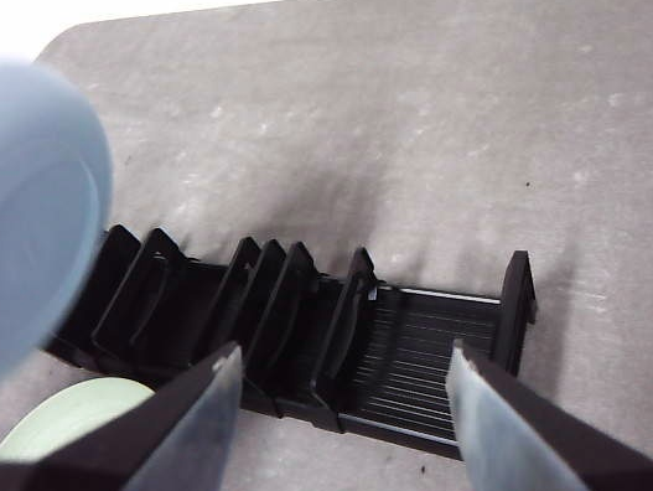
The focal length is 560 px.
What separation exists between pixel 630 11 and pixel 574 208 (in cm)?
22.8

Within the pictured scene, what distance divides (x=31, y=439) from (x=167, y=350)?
0.13 metres

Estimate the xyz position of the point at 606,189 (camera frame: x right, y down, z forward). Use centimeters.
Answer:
(21.8, -4.4, 43.0)

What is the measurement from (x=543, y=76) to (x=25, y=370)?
568mm

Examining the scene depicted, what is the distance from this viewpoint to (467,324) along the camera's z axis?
40.5 centimetres

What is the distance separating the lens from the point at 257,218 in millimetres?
552

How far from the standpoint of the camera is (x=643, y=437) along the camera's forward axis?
33.3 cm

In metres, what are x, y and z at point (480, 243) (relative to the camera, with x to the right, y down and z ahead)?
(0.124, -0.001, 0.446)

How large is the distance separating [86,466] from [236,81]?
26.04 inches

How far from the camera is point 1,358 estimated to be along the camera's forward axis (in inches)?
12.69

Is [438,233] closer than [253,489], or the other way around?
[253,489]

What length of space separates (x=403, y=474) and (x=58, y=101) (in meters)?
0.32

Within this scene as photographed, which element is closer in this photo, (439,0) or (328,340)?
(328,340)

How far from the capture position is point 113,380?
1.552 feet

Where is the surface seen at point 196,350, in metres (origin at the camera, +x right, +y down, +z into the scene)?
(-0.090, 0.072, 0.389)

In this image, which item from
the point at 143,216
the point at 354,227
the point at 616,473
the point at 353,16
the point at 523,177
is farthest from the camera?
the point at 353,16

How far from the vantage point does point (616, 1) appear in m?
0.53

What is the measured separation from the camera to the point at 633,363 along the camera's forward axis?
35.7cm

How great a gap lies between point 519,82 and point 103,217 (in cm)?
38.3

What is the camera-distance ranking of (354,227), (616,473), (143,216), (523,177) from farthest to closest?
(143,216) → (354,227) → (523,177) → (616,473)

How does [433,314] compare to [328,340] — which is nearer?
[328,340]

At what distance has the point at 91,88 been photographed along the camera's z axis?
31.65 inches

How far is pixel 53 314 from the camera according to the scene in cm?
37.2
